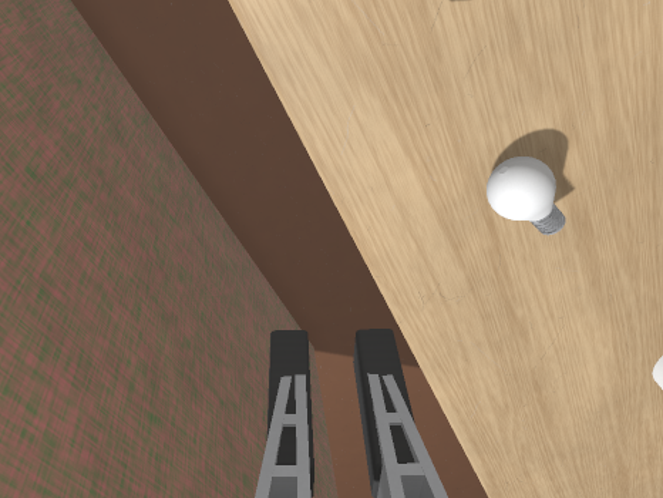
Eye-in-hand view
### I want to know how far the point at (450, 3) is from the camera.
0.220m

### I want to know how far the bulb seen at (525, 194) is from the camera.
0.245m

### I want to know how far the point at (214, 83) is from the camera.
1.040m

### I want to know how far the point at (320, 463) is from the camera.
1.139m

### I want to know how far the point at (572, 40) is from the camera.
0.237m

### I want to know how far the point at (158, 222) is from the camera.
0.868m

### Checking: how far is the point at (4, 394) from my camera right now?
0.422m

